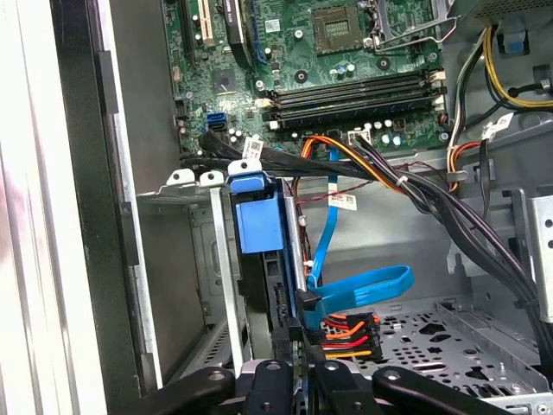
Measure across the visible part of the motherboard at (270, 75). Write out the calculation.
Real size ≈ 24.2 cm
Edge pixels: (171, 78), (442, 72)
Apparent size = √((442 - 171)² + (78 - 72)²) = 271 px
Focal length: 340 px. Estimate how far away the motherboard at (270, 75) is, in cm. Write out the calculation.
Distance from the camera = focal length × real size / apparent size = 340 × 24.2 / 271 = 30.4 cm
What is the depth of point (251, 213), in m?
0.18
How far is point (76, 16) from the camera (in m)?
0.17
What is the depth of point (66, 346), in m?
0.35
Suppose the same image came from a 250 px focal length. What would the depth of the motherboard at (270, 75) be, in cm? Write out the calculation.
Distance from the camera = focal length × real size / apparent size = 250 × 24.2 / 271 = 22.3 cm
